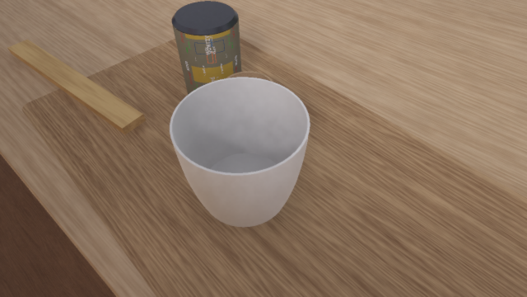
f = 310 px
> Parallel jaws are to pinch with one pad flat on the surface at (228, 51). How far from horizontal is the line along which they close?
0°.
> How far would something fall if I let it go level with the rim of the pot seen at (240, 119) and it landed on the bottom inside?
94 mm.
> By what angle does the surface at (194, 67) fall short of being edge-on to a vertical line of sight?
0°.
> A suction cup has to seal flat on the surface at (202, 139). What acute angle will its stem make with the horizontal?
7°.
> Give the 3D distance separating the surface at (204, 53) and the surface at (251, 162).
129 mm.
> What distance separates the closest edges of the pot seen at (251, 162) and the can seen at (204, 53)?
70 mm.
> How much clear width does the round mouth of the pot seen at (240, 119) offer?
109 mm.
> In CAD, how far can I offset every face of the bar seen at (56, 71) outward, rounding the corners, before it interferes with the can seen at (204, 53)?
62 mm.
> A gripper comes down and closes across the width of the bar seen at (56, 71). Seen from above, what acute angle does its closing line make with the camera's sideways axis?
53°.
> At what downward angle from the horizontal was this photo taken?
49°.
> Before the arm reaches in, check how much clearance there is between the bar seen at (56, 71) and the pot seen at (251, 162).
114 mm.
